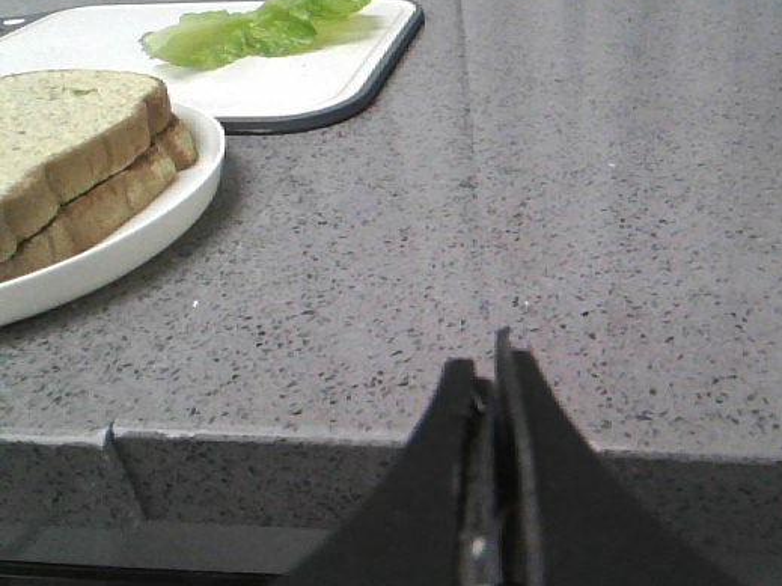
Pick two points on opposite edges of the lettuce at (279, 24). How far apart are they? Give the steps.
Physical span ≈ 14.2 cm
Endpoints: (145, 49), (360, 10)
Span in pixels = √((360 - 145)² + (49 - 10)²) = 219 px
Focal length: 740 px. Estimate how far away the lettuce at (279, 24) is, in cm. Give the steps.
Depth = focal length × physical span / span in pixels = 740 × 14.2 / 219 = 48.0 cm
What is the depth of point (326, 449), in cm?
20.4
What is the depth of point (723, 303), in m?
0.244
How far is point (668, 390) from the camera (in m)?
0.211
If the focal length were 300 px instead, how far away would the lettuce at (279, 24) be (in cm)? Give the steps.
Depth = focal length × physical span / span in pixels = 300 × 14.2 / 219 = 19.5 cm
